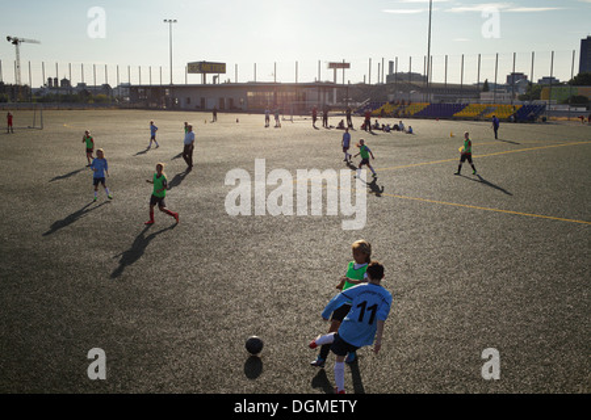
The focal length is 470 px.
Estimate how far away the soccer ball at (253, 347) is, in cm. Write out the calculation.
Endpoints: (254, 335), (254, 355)
Actual size ~ 24.7 cm
Size in the image = 355 - 335 = 20 px
Distance = focal length * actual size / size in the image = 470 * 24.7 / 20 = 580.5 cm
